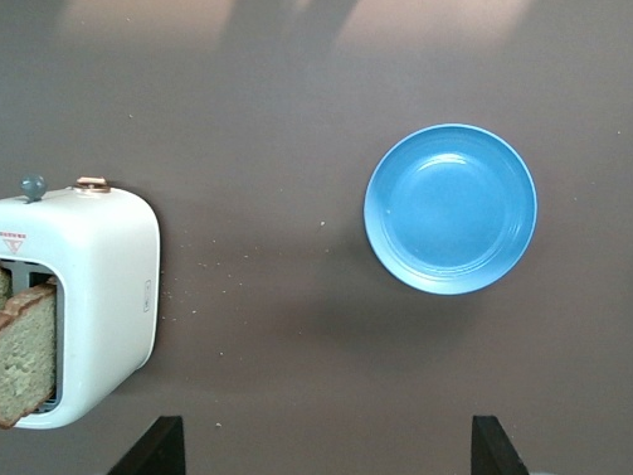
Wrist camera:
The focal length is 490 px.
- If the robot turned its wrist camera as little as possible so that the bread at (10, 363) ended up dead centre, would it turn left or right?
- Left
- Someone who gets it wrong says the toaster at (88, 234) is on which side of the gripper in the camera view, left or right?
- Right
